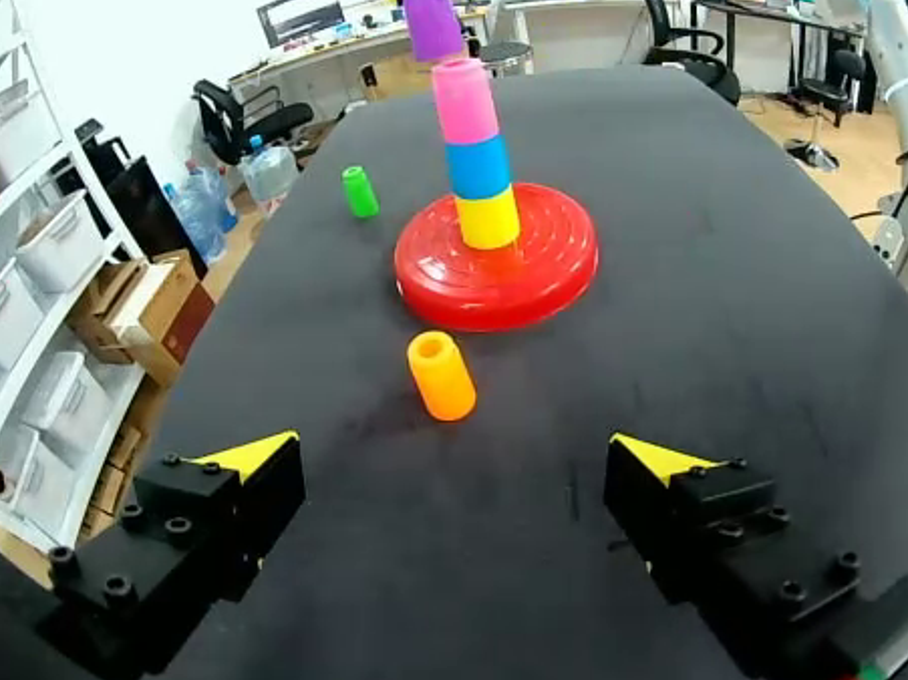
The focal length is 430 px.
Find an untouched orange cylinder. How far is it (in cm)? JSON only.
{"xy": [435, 365], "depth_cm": 22.7}
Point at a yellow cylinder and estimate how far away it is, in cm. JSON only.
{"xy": [490, 220], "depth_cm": 32.3}
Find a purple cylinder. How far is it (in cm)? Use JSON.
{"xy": [431, 19], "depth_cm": 23.6}
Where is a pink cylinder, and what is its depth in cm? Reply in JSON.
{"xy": [464, 87], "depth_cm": 26.0}
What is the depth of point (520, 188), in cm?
41.1
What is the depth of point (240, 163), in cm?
209.1
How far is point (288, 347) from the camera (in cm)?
34.1
